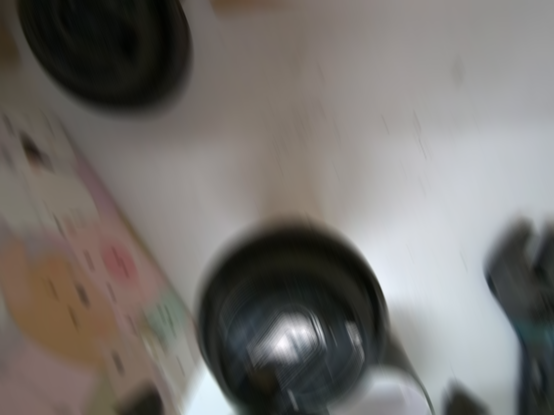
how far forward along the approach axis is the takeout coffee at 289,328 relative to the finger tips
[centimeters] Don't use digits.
three centimetres
